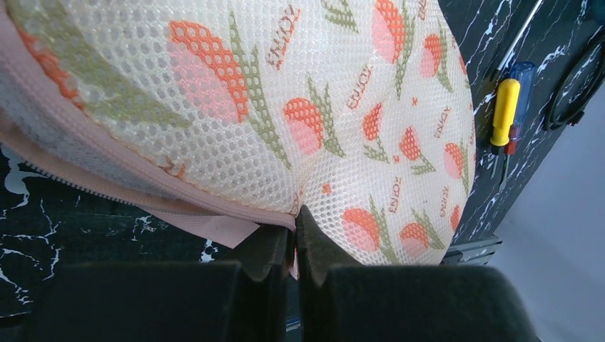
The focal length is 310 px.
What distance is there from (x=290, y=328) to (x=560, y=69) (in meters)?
0.454

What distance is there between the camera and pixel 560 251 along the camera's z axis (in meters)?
0.559

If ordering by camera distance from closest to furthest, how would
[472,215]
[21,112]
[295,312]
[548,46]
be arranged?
[21,112] < [295,312] < [548,46] < [472,215]

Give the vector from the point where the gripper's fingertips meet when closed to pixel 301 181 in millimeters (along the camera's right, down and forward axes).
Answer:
(4, -15, -19)

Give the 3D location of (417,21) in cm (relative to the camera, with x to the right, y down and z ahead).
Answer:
(6.3, -8.1, 16.1)

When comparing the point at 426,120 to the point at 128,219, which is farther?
the point at 426,120

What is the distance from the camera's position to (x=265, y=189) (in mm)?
114

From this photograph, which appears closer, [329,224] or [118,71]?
[118,71]

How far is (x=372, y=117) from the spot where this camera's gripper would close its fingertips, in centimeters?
6.3

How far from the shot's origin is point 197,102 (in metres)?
0.096

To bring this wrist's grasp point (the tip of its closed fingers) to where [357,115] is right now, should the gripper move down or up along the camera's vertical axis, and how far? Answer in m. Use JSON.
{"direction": "up", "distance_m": 0.046}

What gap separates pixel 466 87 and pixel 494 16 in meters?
0.094

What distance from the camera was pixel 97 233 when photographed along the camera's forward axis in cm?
15.2

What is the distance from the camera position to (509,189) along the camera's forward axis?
1.695 ft

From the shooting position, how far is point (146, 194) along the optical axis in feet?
0.337

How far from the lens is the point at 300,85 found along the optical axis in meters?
0.122

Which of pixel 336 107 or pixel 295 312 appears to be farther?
pixel 295 312

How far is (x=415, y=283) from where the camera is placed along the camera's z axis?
3.2cm

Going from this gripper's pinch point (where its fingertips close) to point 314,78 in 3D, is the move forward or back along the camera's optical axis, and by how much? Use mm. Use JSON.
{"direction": "back", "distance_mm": 22}

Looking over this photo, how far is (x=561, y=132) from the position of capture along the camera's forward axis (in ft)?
1.716

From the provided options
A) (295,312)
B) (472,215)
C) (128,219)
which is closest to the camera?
(128,219)

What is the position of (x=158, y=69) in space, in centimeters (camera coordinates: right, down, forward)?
(-4.0, -3.0, 8.8)

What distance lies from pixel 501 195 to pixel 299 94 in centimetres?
51.2

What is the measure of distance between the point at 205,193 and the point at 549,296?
0.720 metres

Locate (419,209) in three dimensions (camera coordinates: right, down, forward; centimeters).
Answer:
(7.7, 2.2, 19.5)

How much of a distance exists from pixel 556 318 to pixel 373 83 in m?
0.675

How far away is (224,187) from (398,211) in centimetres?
11.7
